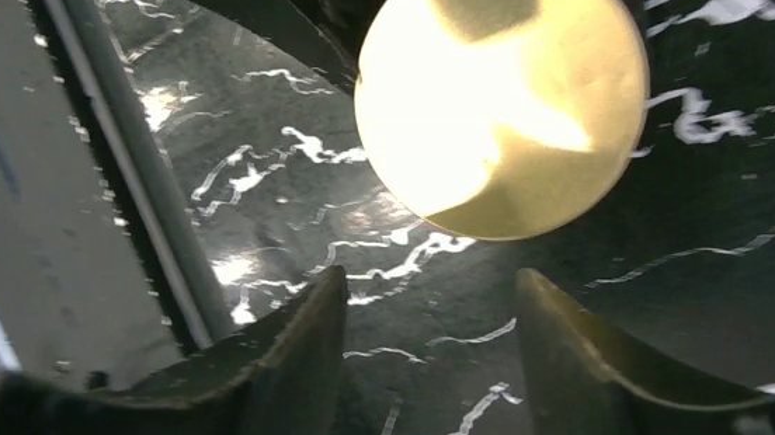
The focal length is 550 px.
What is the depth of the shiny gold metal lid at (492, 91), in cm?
15.4
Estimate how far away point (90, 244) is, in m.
0.293
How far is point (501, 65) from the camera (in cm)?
14.9
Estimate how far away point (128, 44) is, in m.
0.265
